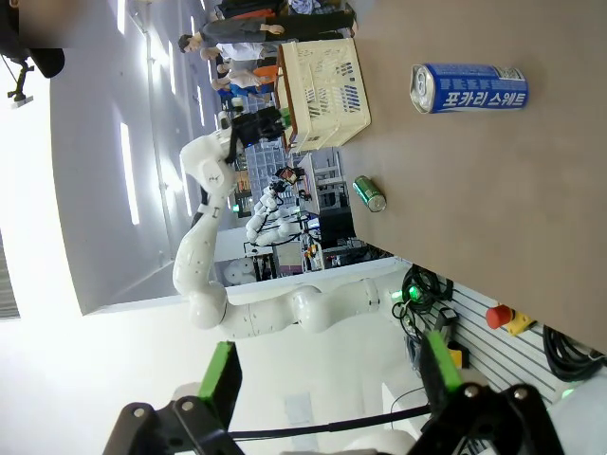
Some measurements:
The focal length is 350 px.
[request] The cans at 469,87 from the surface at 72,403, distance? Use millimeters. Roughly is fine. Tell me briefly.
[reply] ~1938mm
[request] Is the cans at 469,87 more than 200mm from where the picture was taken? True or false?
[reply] True
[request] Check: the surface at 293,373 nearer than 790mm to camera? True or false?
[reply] False
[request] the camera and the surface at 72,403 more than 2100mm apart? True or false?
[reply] False
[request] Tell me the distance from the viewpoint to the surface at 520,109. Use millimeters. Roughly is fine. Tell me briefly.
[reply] About 339mm.
